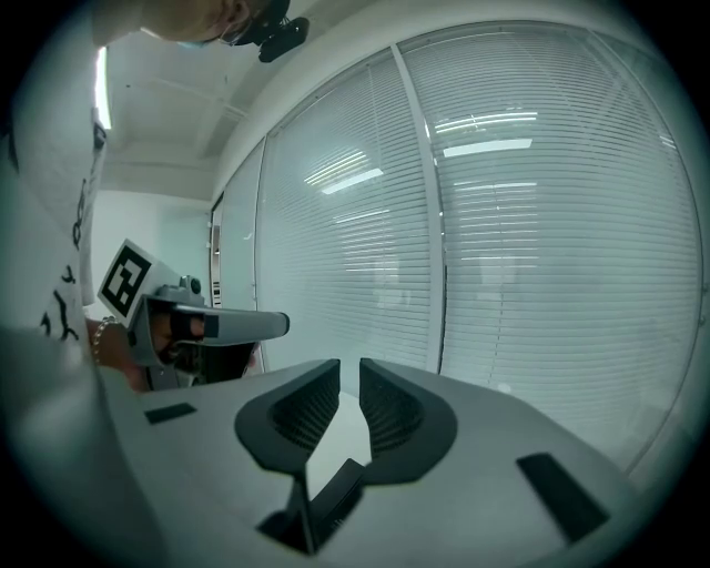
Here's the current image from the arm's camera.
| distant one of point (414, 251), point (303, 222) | Point (303, 222) |
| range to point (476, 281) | 38.7 cm |
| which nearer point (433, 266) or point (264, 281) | Point (433, 266) |
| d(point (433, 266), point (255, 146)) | 174.2 cm |
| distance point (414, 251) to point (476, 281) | 19.4 cm |
